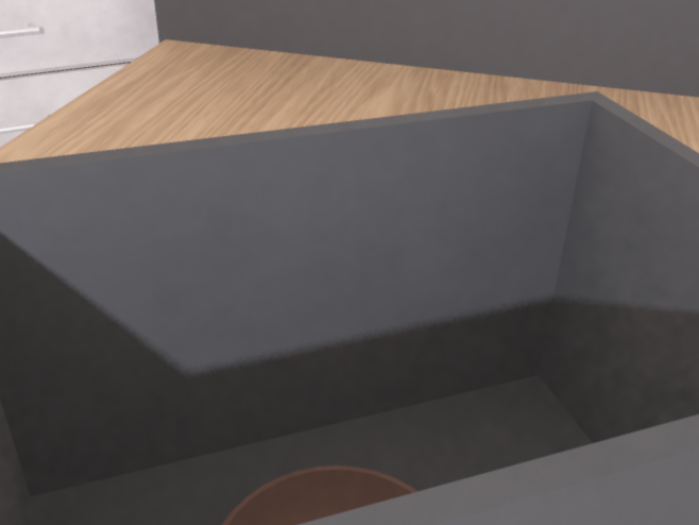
### At what distance from the camera does pixel (538,420) appear?
542 mm.

### Work out how far pixel (171,298) is from pixel (86,340).
52 mm.

### what depth is pixel (86,340) at
434 mm.

